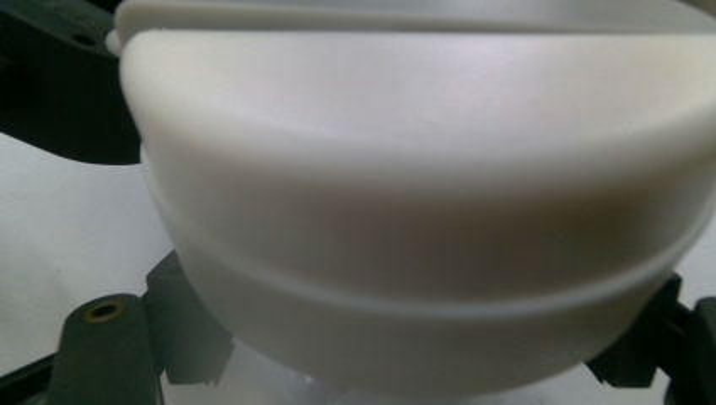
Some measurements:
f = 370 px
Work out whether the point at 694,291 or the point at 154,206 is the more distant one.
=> the point at 154,206
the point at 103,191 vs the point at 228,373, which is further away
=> the point at 103,191
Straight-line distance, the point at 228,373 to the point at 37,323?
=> around 0.082 m
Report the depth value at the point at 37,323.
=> around 0.141 m
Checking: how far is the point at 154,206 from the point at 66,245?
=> around 0.041 m
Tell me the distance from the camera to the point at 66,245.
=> around 0.170 m
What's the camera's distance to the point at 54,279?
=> around 0.156 m
